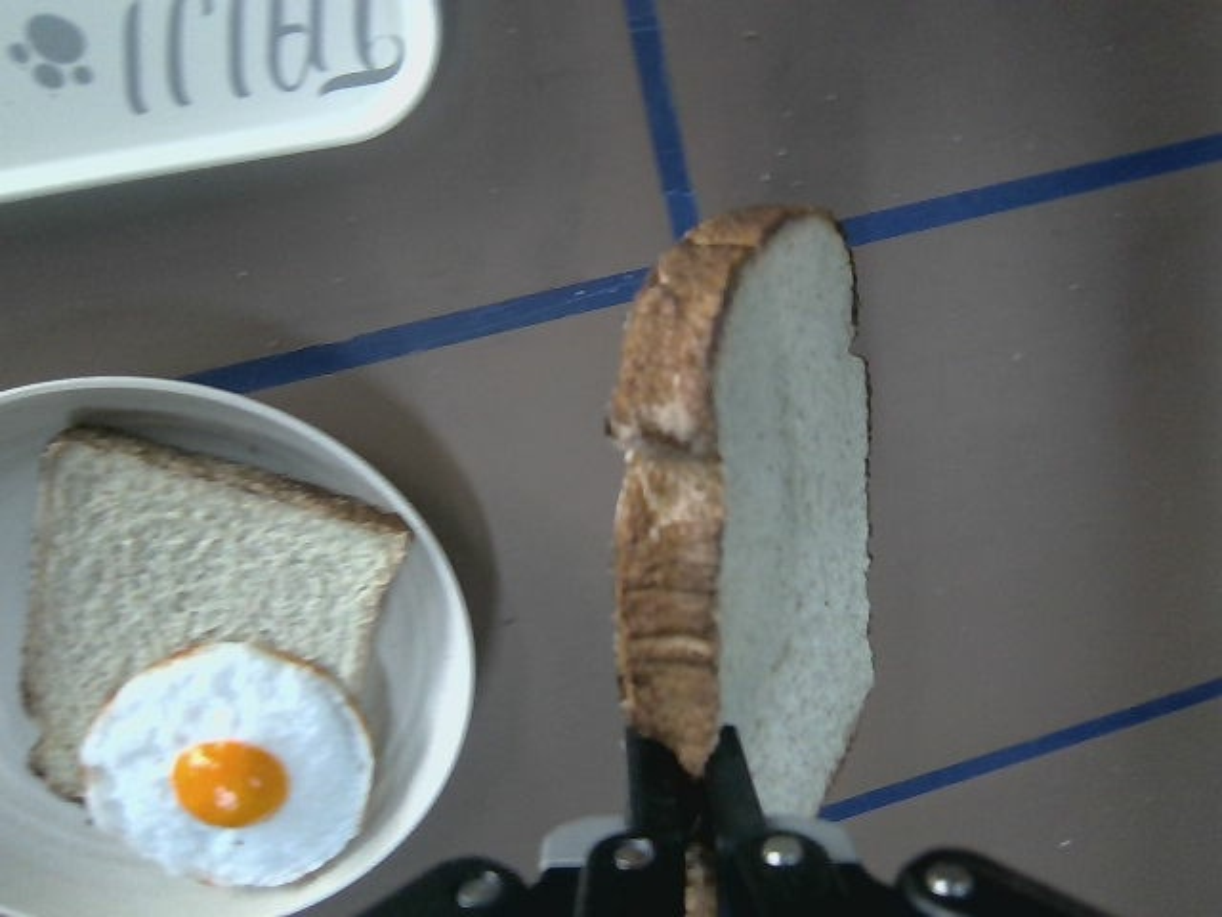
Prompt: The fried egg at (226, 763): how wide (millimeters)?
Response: I'd put it at 91 millimeters.

